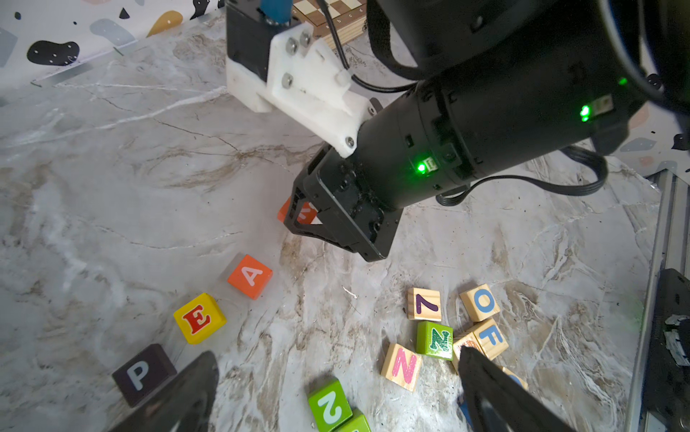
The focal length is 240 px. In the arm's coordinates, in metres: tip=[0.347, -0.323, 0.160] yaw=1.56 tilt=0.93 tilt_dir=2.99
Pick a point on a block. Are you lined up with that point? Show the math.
Block: at (142, 374)
Where the gripper would land if lowered straight down: (312, 354)
Offset right in the picture ≈ -0.132 m
Offset up in the picture ≈ -0.011 m
Picture right, in the arm's axes = (cos(yaw), sin(yaw)) = (cos(1.56), sin(1.56)) = (0.011, 1.000)
Picture up, in the arm's axes = (-sin(yaw), cos(yaw)) = (-1.000, 0.011)
Move = offset right * picture right + offset up * picture up = -0.132 * (0.011, 1.000) + (-0.011) * (-1.000, 0.011) = (0.010, -0.132) m
Goal = tip + move = (0.347, -0.323) + (0.010, -0.132) = (0.357, -0.455) m
Length of the move = sqrt(0.010^2 + (-0.132)^2) = 0.132 m
Lined up (within 0.02 m)? 0.132 >= 0.02, so no
